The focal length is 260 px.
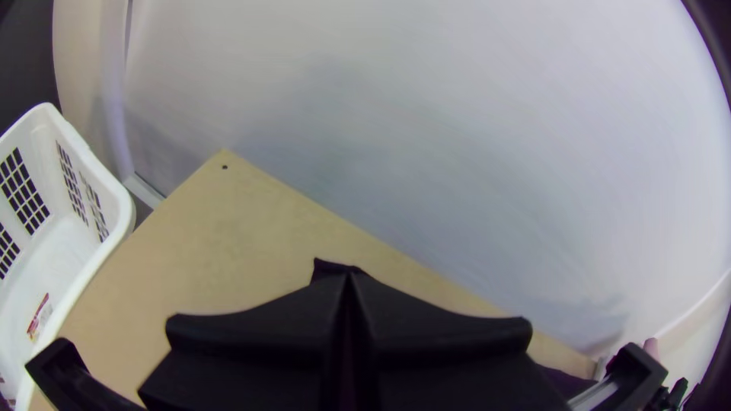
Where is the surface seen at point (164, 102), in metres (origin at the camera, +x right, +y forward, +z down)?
(-0.334, 0.367, -0.199)

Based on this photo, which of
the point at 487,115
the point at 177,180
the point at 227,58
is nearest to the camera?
the point at 487,115

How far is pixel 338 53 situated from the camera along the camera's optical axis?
25.8 cm

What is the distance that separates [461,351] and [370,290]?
41 mm

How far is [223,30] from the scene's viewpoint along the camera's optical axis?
0.259 metres

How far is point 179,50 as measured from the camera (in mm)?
288

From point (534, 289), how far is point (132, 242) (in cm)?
62.6

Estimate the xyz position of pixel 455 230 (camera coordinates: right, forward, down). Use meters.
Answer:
(0.166, 0.377, 0.030)

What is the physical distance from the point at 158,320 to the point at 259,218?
0.504 ft

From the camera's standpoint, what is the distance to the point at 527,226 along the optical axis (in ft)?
1.081

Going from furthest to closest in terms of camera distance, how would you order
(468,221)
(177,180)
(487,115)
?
(177,180) > (468,221) > (487,115)

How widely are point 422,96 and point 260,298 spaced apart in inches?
10.67

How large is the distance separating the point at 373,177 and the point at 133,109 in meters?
0.529

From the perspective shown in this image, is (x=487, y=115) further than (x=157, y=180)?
No

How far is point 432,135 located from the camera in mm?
296

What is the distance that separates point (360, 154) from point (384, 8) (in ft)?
0.625

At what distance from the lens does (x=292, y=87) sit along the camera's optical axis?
30.4 cm

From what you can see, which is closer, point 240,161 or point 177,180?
point 240,161

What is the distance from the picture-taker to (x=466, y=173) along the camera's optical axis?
315 mm

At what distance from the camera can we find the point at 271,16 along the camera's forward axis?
0.238 m

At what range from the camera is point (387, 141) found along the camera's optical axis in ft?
1.054

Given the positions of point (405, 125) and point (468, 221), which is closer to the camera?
point (405, 125)

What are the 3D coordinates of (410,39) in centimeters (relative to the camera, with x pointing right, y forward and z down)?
(6.5, 22.5, -17.8)
